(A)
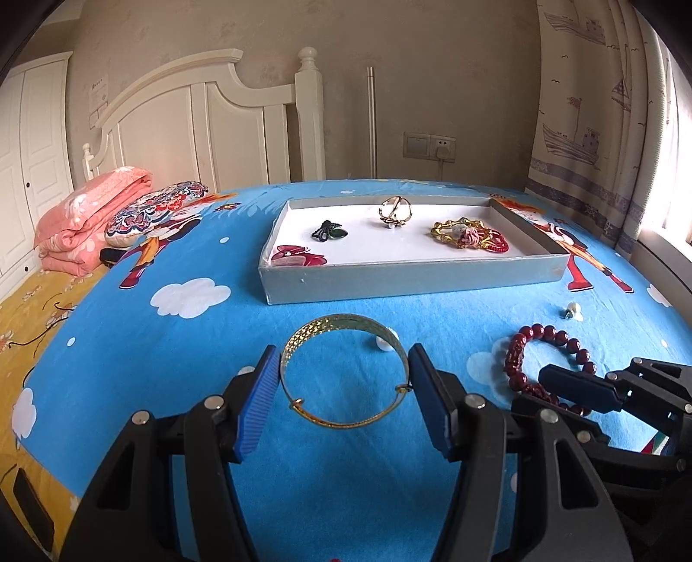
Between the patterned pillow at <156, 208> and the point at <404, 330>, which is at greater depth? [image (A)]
patterned pillow at <156, 208>
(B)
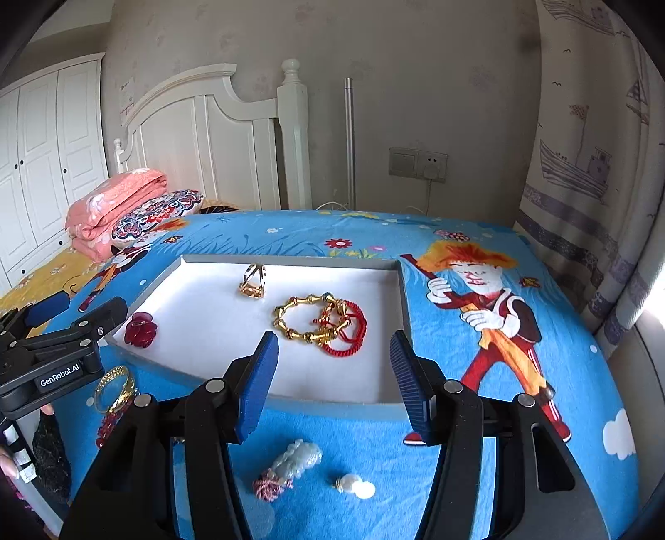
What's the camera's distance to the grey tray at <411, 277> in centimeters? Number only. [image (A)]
19.7
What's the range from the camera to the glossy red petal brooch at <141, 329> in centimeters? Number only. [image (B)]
20.9
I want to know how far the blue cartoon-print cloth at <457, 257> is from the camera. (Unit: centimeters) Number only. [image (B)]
34.5
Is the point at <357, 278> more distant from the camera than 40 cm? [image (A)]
No
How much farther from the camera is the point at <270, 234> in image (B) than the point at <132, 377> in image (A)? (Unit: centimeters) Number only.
29.3
